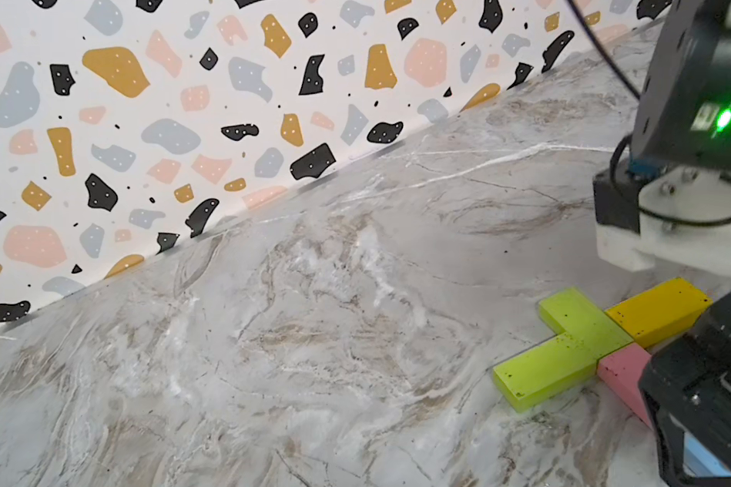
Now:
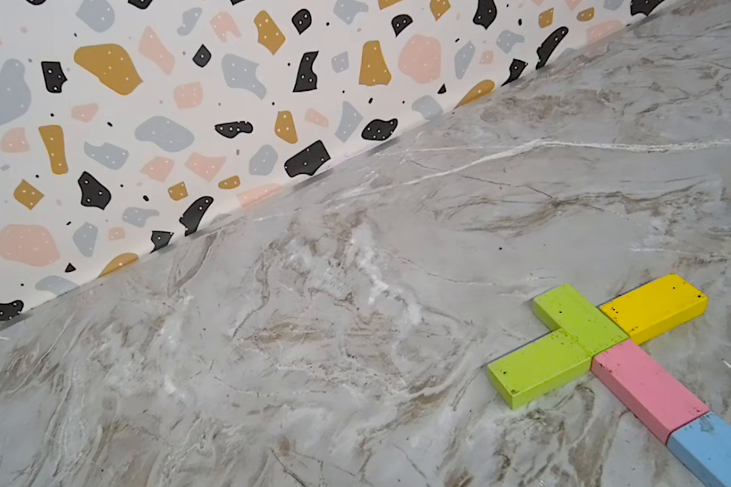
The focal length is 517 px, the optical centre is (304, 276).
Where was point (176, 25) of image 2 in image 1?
[184, 28]
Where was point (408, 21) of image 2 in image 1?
[414, 24]
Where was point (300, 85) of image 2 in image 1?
[306, 89]
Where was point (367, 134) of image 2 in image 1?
[372, 137]
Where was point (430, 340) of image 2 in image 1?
[435, 342]
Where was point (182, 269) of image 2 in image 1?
[187, 271]
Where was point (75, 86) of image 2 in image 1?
[83, 89]
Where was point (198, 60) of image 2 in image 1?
[205, 63]
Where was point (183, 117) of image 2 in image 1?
[190, 120]
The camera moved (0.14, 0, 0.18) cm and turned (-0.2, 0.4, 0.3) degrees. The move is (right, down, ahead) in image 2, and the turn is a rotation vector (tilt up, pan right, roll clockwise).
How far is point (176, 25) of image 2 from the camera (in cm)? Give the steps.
Same point in image 1: (184, 28)
Lens distortion: small, but non-square pixels can throw off triangulation
Depth by eye ≈ 49.1 cm
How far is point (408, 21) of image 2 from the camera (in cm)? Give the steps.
Same point in image 1: (414, 24)
Lens distortion: small, but non-square pixels can throw off triangulation
Depth by eye ≈ 57.4 cm
